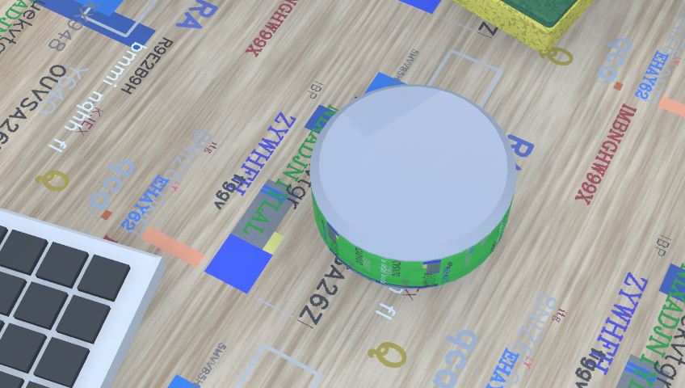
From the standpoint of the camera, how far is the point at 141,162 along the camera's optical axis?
443 millimetres

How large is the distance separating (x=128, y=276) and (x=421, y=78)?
0.166m

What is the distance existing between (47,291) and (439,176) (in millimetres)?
165

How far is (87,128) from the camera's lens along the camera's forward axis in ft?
1.487

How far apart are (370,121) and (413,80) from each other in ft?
0.204

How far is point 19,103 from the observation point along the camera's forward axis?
46.2 centimetres

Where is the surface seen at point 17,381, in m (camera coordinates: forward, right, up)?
(0.375, -0.125, -0.072)

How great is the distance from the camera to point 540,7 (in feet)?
1.469

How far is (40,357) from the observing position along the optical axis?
383mm

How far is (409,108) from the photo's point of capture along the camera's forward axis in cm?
41.1

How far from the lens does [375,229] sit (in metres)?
0.383

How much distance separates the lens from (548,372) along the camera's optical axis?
38.9 cm

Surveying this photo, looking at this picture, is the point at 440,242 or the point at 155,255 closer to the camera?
the point at 440,242

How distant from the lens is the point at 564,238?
418mm

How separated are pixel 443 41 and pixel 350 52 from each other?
0.046 m

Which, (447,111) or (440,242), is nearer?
(440,242)

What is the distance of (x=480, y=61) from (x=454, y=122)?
7.1 cm

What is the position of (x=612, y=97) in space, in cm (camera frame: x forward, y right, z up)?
(45.4, 12.6, 4.5)

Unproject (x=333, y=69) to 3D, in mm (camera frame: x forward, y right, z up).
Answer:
(466, -4, 59)

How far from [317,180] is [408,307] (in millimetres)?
65
